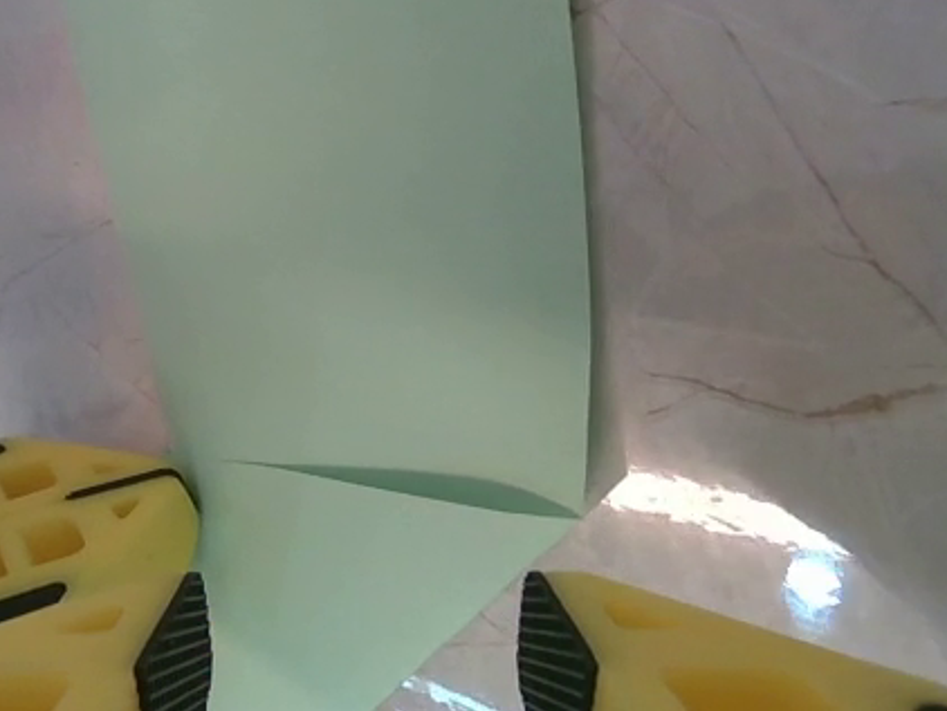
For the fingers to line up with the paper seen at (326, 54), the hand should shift 0.005 meters left.
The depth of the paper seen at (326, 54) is 0.129 meters.
